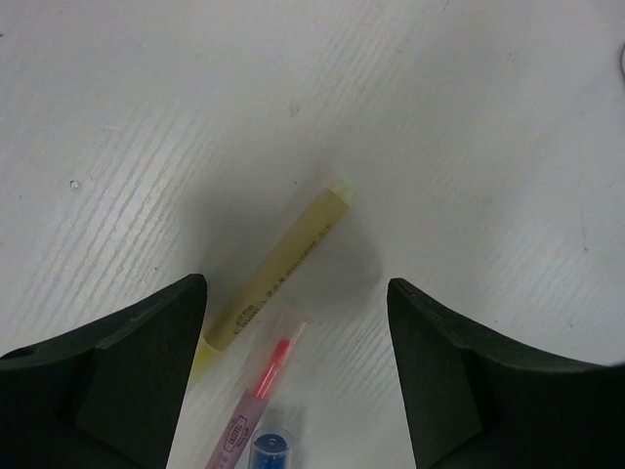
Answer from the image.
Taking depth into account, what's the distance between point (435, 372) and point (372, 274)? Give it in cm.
~6.4 centimetres
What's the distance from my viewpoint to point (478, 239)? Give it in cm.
~15.7 centimetres
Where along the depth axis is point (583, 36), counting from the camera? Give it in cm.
~14.4 centimetres
